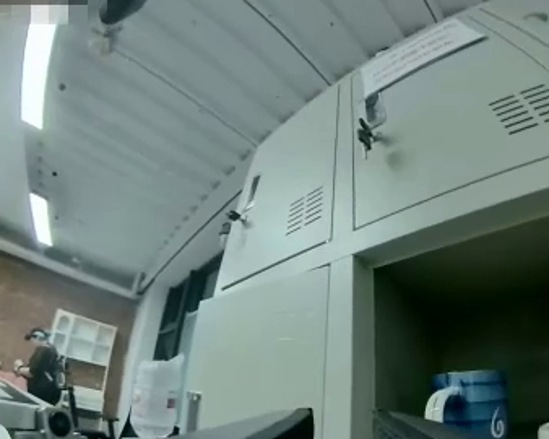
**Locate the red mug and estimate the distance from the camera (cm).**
This image doesn't seem to have a red mug in it.

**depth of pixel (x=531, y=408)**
19.4 centimetres or so.

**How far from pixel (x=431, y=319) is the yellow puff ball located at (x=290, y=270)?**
The camera can't see the yellow puff ball from here.

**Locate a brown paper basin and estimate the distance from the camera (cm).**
There isn't a brown paper basin in this view.

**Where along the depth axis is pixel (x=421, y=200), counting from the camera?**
20.5 centimetres, roughly.

